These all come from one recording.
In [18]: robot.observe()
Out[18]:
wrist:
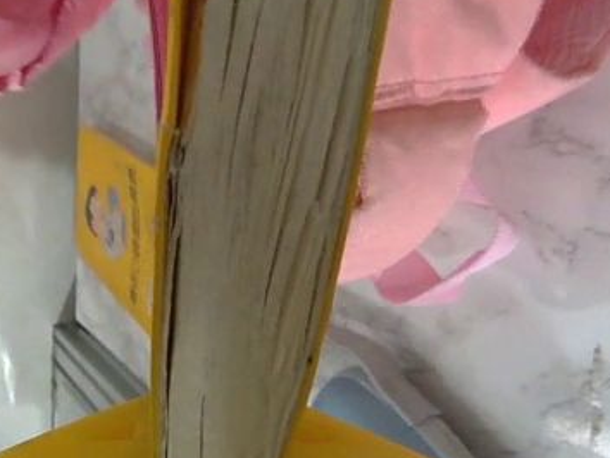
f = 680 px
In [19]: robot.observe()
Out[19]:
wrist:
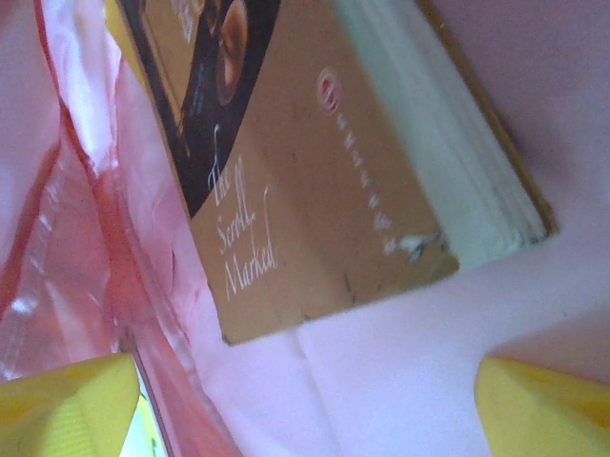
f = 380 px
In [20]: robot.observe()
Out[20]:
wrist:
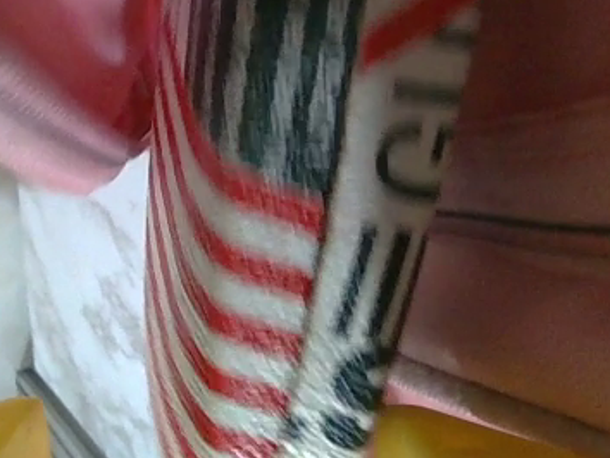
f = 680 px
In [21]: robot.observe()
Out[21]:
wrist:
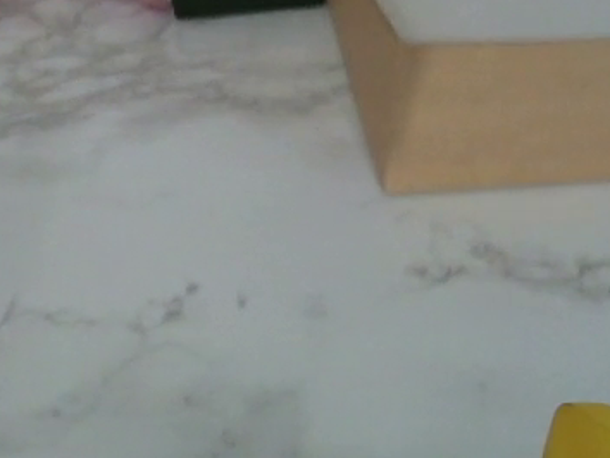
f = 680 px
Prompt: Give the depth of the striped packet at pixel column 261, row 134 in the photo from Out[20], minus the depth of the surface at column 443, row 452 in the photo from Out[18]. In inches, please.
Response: -9.9 inches.

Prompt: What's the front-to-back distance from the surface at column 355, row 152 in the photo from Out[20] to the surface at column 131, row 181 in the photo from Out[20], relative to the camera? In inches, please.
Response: About 13.4 inches.

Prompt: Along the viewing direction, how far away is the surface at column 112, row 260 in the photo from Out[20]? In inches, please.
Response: About 17.9 inches.

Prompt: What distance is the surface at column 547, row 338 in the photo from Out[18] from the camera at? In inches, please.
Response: About 11.7 inches.

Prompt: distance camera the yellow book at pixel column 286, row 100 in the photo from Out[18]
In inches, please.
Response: About 2.4 inches.

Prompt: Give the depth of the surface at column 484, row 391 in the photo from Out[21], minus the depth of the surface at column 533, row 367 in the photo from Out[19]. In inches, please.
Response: 3.8 inches.

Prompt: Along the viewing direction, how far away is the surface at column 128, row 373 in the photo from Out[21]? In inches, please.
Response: About 7.1 inches.

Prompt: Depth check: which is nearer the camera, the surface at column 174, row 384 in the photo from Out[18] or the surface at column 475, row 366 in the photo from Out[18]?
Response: The surface at column 174, row 384 in the photo from Out[18].

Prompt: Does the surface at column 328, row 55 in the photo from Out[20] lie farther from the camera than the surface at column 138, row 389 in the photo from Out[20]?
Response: No.

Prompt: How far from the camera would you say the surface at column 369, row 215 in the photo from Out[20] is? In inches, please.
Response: About 2.8 inches.

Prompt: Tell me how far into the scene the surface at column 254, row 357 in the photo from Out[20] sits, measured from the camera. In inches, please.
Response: About 3.2 inches.

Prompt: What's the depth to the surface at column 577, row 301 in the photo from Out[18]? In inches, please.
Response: About 11.2 inches.

